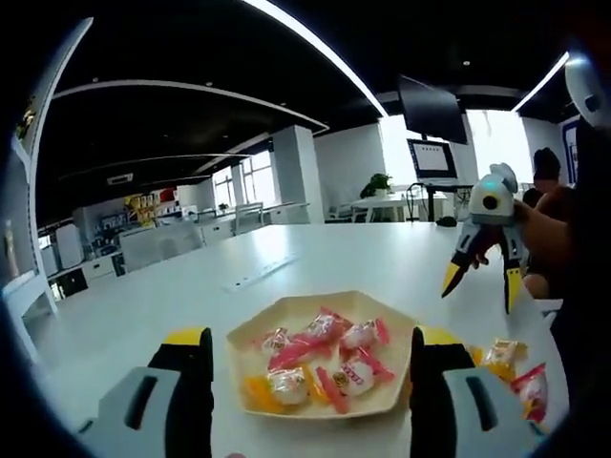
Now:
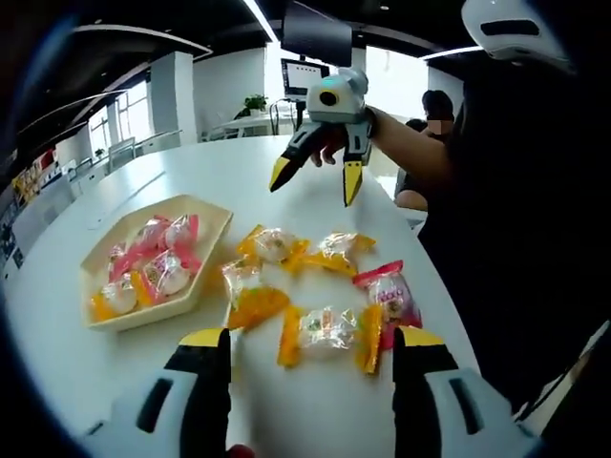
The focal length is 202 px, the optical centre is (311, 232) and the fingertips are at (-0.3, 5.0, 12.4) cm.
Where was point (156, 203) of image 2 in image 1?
[323, 295]
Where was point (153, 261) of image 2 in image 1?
[341, 365]
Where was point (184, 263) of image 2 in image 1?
[376, 372]
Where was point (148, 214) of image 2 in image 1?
[312, 303]
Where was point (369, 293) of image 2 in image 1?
[520, 394]
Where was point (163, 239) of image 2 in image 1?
[344, 339]
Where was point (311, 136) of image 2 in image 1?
[474, 240]
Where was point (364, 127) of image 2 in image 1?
[517, 229]
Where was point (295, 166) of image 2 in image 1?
[462, 271]
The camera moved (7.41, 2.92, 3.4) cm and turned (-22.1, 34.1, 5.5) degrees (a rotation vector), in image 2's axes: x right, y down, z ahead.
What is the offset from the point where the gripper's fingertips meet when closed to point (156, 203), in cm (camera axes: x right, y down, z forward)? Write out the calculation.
In image 1: (323, 295)
Lens distortion: too large to triangulate
Depth by eye ≈ 22.0 cm
Right of the camera ≈ -22.0 cm
Down from the camera ≈ -4.1 cm
Offset = (right, down, depth) - fingertips = (-22.0, -4.1, 22.0) - (-0.3, 5.0, 12.4) = (-21.7, -9.1, 9.6) cm
Is that point where the fingertips would close? no
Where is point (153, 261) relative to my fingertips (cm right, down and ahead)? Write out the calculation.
In image 1: (341, 365)
Lens distortion: too large to triangulate
Depth by eye ≈ 13.1 cm
Right of the camera ≈ -13.5 cm
Down from the camera ≈ 2.5 cm
Offset = (right, down, depth) - fingertips = (-13.5, 2.5, 13.1) - (-0.3, 5.0, 12.4) = (-13.2, -2.5, 0.7) cm
Is that point where the fingertips would close? no
